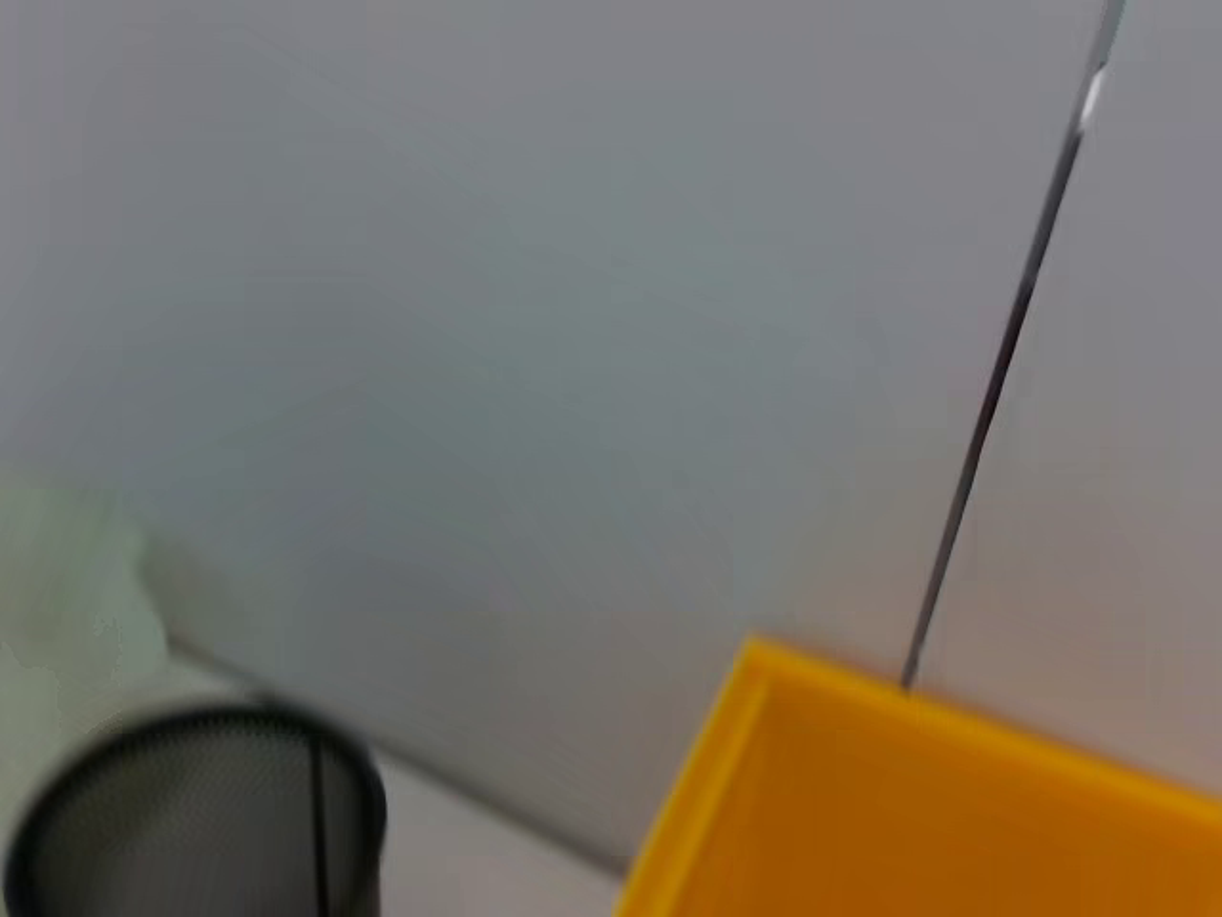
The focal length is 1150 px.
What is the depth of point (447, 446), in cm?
34.6
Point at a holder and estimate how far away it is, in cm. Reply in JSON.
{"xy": [193, 812], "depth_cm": 29.4}
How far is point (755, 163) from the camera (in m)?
0.26
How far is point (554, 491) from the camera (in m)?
0.33
